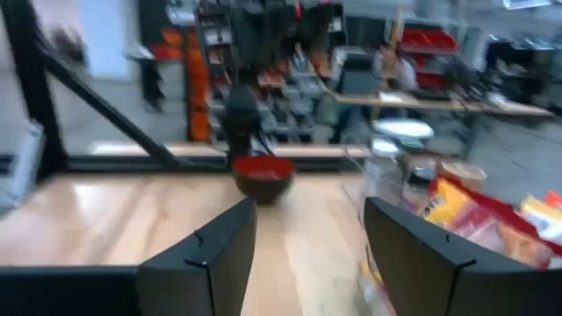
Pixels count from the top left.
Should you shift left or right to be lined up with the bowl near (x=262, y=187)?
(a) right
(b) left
(b) left
